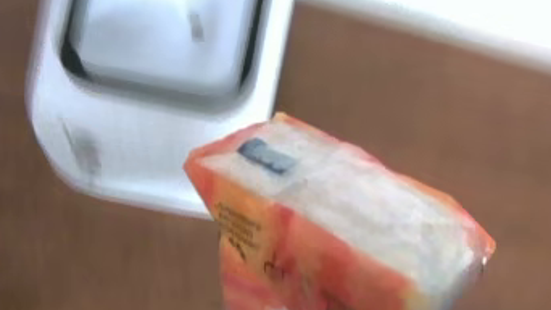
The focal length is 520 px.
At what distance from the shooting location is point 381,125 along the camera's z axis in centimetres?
27.2

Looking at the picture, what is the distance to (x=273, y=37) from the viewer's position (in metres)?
0.207

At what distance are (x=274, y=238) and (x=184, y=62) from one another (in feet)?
0.449

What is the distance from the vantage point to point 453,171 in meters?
0.263

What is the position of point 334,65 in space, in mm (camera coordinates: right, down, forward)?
(33, -48, 284)

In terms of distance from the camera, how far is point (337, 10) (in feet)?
0.975

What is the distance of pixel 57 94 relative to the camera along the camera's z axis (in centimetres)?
20.7

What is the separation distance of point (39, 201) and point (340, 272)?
21.4cm

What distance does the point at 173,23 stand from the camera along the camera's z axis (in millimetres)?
208

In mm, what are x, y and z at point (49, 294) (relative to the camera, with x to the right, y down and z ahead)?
(-96, 60, 238)

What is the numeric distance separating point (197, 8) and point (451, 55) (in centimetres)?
15.3

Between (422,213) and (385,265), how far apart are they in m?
0.013

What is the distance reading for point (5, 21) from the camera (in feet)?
0.944

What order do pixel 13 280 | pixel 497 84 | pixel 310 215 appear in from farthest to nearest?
pixel 497 84, pixel 13 280, pixel 310 215

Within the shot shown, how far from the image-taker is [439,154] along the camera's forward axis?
267mm

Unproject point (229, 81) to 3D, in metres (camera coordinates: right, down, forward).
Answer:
(-0.016, -0.028, 0.205)

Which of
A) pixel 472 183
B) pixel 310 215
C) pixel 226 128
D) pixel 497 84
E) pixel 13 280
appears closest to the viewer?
pixel 310 215

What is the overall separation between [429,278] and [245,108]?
0.142 m

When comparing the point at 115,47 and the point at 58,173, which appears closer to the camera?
the point at 115,47

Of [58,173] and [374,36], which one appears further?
[374,36]

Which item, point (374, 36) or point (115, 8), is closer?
point (115, 8)

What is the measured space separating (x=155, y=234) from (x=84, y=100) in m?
0.073

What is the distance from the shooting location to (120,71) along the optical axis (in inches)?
8.12
